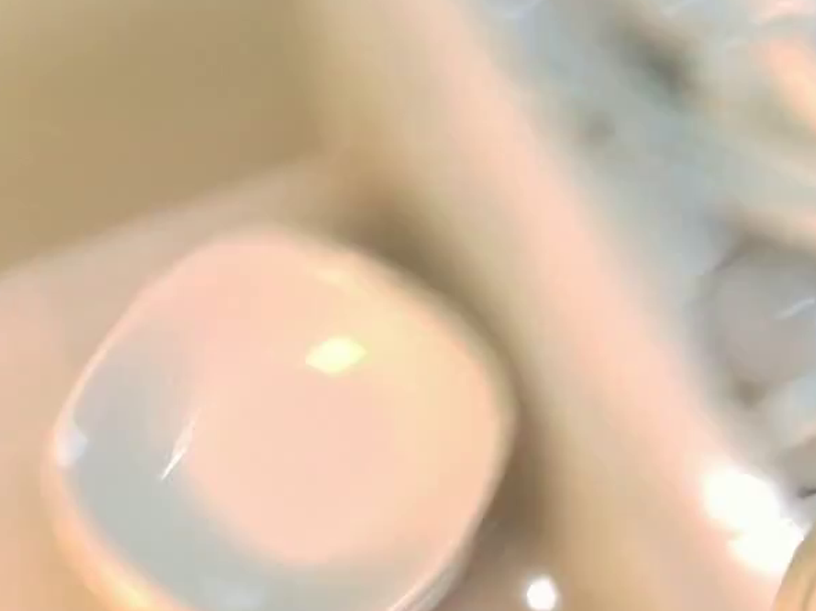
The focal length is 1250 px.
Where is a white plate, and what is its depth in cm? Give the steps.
Position in the image: (282, 433)
Edges: (88, 365), (469, 541)
Size in pixels = √((469 - 88)² + (541 - 365)²) = 420 px
Actual size ≈ 12.8 cm
Distance from the camera = focal length × actual size / size in pixels = 1250 × 12.8 / 420 = 38.1 cm
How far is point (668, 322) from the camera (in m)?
0.32
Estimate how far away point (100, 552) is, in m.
0.36
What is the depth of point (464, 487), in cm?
36.5
